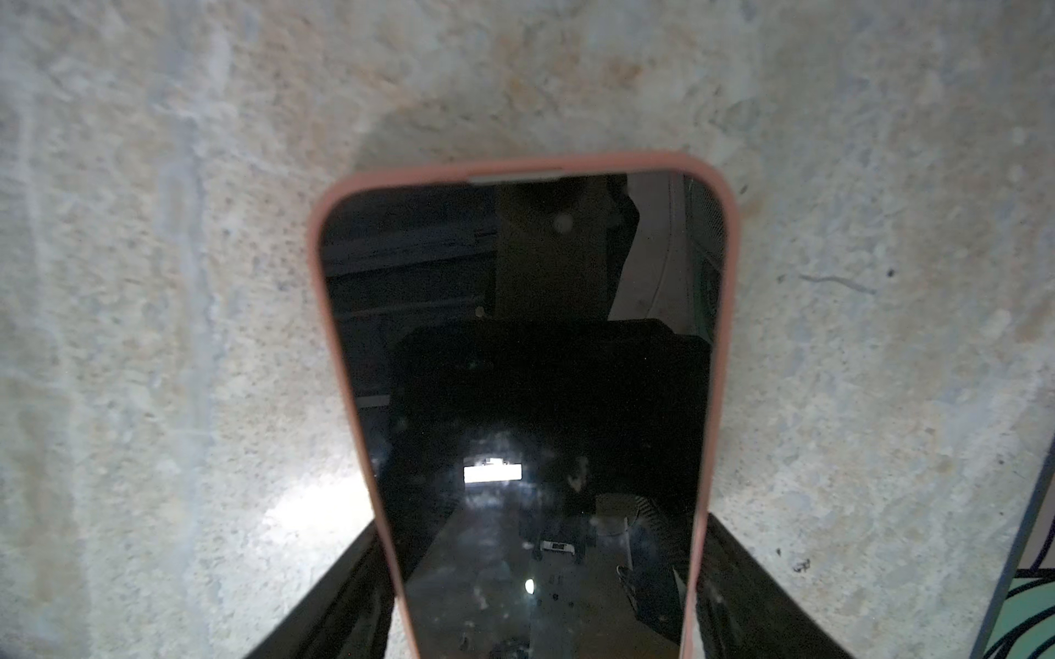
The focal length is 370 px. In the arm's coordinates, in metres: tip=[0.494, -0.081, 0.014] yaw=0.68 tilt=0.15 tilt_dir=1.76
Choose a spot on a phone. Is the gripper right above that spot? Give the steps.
Phone: pixel (554, 550)
Spot straight below the gripper: (538, 536)
Offset right in the image ≈ 0.003 m
Offset up in the image ≈ 0.007 m (measured parallel to the ground, though from here the point appears below the landing spot)
Image right, in the arm's axes = (cos(yaw), sin(yaw)) = (cos(0.68), sin(0.68)) = (0.778, 0.629)
Image up, in the arm's axes = (-sin(yaw), cos(yaw)) = (-0.629, 0.778)
Move = offset right × image right + offset up × image up = 0.003 × (0.778, 0.629) + 0.007 × (-0.629, 0.778) = (-0.002, 0.007) m
Goal = tip + move = (0.494, -0.081) + (-0.002, 0.007) = (0.492, -0.074) m
Length of the move = √((-0.002)² + 0.007²) = 0.007 m
Lined up (within 0.02 m)? 0.007 < 0.02, so yes
